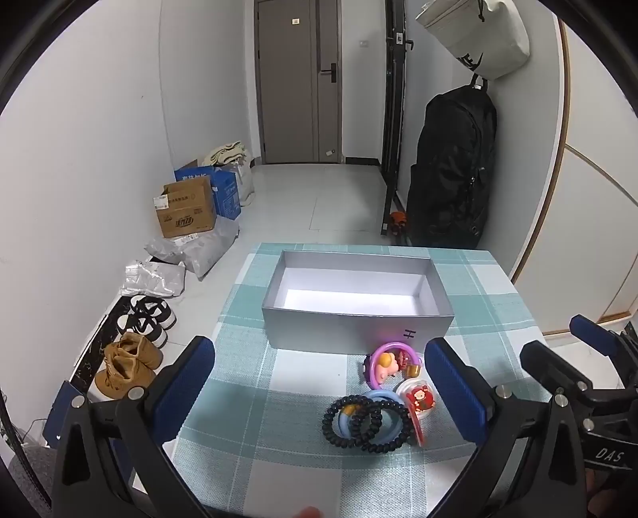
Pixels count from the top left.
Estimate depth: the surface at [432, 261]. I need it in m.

0.270

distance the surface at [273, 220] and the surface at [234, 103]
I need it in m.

1.291

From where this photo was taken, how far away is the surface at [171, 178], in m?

1.081

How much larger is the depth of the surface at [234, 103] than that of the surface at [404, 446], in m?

1.516

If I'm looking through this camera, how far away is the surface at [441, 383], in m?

0.083

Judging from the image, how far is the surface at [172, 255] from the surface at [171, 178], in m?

0.465

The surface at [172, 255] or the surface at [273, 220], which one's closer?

surface at [172, 255]

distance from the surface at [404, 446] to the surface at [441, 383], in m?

0.135

